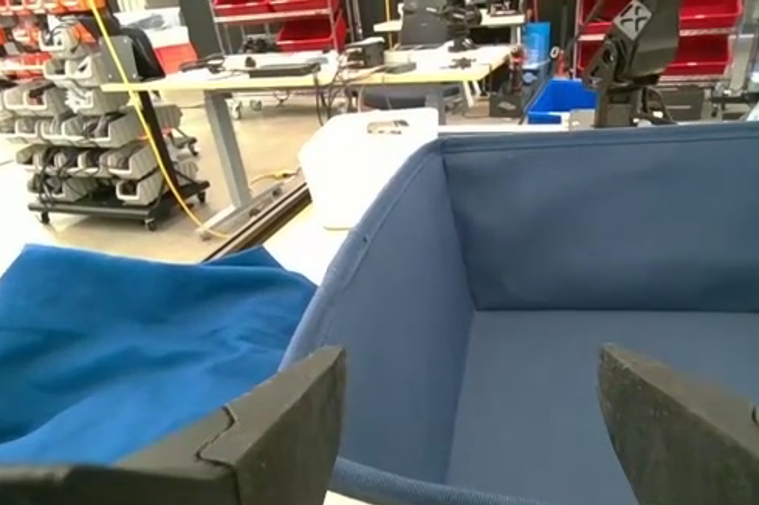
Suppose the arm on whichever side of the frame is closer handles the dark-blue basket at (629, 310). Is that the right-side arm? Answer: Yes
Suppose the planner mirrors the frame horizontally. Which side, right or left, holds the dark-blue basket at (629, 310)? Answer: Left
